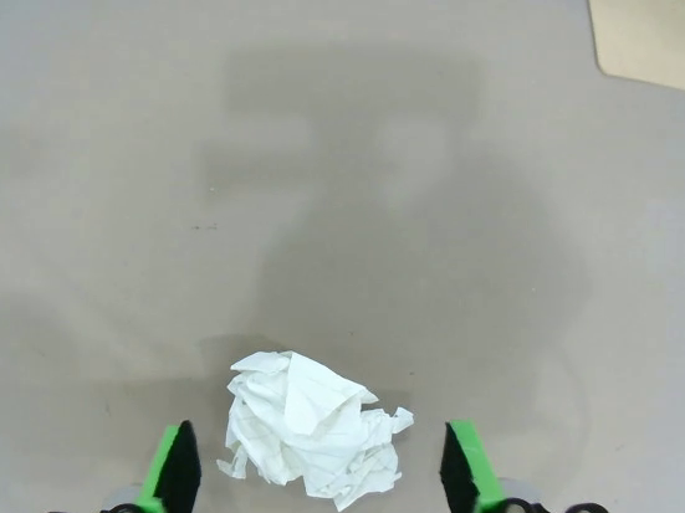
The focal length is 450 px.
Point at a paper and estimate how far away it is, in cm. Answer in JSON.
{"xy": [298, 422], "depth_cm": 12.9}
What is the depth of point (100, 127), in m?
0.128
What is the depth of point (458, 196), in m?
0.137
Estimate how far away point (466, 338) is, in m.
0.152
